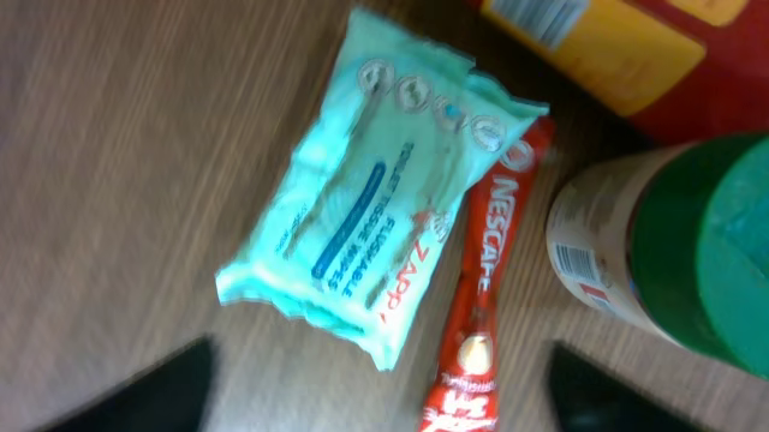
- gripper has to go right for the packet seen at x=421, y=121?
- Yes
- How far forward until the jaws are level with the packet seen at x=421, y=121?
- About 7.7 centimeters.
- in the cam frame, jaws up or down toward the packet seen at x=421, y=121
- Move up in the image.
